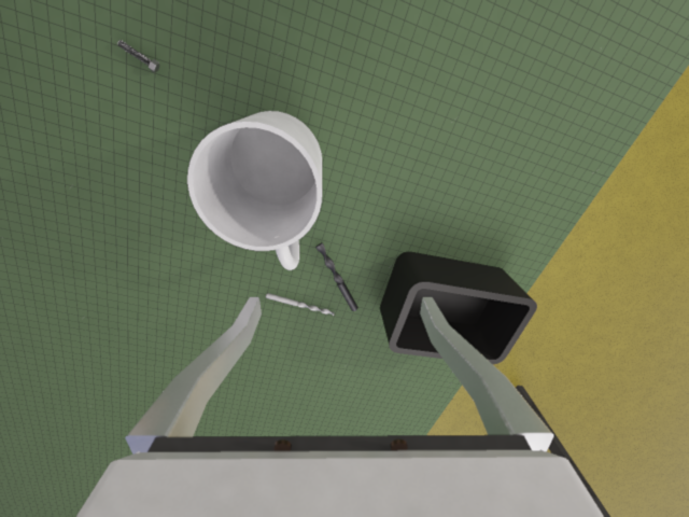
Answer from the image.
[request] What's the left/right, up/down, in/out move that gets the jaws onto the mug at (258,183) (centimetres)? No need to be exact. Answer in a sentence.
[reply] You'd move 8 centimetres to the left, 3 centimetres up and 15 centimetres forward.
[request] What's the left/right, up/down, in/out move that gets the jaws onto the bolt at (139,56) (centimetres)? No need to be exact. Answer in a sentence.
[reply] You'd move 15 centimetres to the left, 13 centimetres up and 14 centimetres forward.
[request] What's the left/right, up/down, in/out move that gets the jaws onto the bin at (461,311) (centimetres)? No need to be exact. Answer in a sentence.
[reply] You'd move 15 centimetres to the right, 13 centimetres down and 16 centimetres forward.
[request] What's the left/right, up/down, in/out move that gets the jaws onto the spot at pixel (426,155) (centimetres)? No need to be exact. Answer in a sentence.
[reply] You'd move 8 centimetres to the right, 6 centimetres up and 16 centimetres forward.
[request] What's the left/right, up/down, in/out move that gets the jaws onto the spot at pixel (432,116) (centimetres)? No need to be exact. Answer in a sentence.
[reply] You'd move 8 centimetres to the right, 9 centimetres up and 16 centimetres forward.
[request] What's the left/right, up/down, in/out move that gets the jaws onto the spot at pixel (306,24) (centimetres)? No need to be exact. Answer in a sentence.
[reply] You'd move 3 centimetres to the left, 15 centimetres up and 15 centimetres forward.
[request] Measure how far the drill bit at (337,278) is from the gripper's fingertips. [centimetres] No need to be exact. Answer in a sentence.
[reply] It's 17 centimetres.
